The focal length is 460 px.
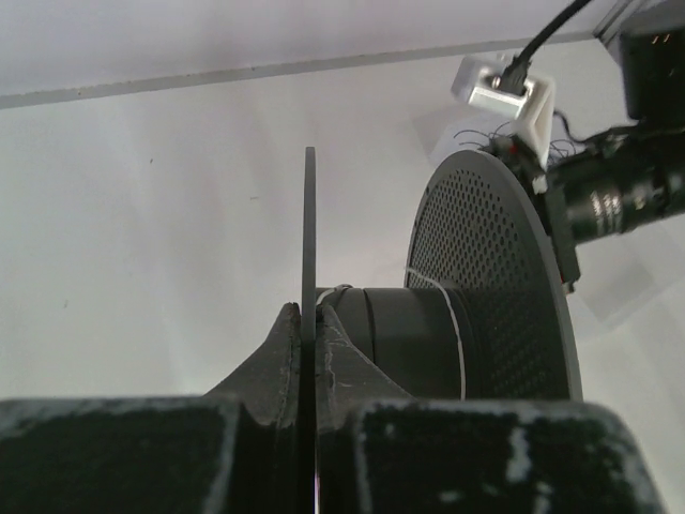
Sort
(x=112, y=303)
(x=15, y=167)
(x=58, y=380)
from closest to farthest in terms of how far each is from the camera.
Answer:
(x=58, y=380) < (x=112, y=303) < (x=15, y=167)

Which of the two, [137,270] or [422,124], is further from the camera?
[422,124]

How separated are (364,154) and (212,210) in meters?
0.20

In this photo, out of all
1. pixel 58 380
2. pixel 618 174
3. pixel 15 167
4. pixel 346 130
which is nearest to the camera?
pixel 618 174

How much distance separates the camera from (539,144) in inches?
10.91

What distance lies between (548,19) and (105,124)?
69.0cm

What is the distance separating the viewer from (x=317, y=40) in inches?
24.35

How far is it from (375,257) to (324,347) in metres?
0.42

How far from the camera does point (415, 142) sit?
24.11 inches

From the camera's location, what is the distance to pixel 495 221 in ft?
0.51

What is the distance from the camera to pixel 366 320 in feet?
0.56

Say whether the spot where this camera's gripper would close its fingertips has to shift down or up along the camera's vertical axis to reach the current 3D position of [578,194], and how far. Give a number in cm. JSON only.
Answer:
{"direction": "up", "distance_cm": 5.6}

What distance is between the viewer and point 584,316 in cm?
55.7

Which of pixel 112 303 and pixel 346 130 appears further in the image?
pixel 346 130

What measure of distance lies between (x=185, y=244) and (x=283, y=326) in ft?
1.29

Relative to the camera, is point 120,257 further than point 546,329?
Yes

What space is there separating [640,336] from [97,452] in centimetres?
65.3

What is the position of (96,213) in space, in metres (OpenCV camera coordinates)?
(-0.261, -0.046, 0.471)

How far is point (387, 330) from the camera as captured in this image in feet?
0.55

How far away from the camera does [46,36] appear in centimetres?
47.3

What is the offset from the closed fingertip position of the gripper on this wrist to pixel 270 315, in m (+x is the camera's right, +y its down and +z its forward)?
(-0.064, 0.042, 0.321)

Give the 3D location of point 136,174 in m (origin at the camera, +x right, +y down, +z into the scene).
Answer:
(-0.231, -0.093, 0.501)

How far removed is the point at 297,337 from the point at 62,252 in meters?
0.43

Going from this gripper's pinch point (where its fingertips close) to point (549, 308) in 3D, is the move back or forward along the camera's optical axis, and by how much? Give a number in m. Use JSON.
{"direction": "back", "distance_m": 0.026}

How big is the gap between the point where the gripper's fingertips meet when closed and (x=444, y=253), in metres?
0.07

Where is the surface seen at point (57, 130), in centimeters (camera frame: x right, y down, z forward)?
(-32.4, -14.4, 50.0)

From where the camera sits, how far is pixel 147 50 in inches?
21.08
